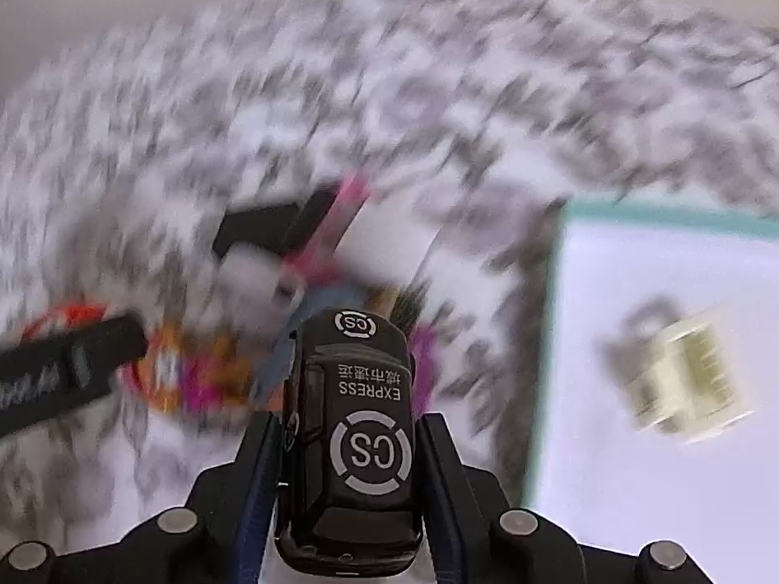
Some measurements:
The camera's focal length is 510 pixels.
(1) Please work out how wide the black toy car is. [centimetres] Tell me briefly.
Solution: Something like 2.5 cm.
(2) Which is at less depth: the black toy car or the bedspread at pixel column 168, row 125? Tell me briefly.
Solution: The black toy car, by the look of it.
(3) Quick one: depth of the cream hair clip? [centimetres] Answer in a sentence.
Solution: I'd estimate 17.1 cm.
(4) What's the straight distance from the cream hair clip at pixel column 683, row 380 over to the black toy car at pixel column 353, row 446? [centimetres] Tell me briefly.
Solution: Close to 15.5 cm.
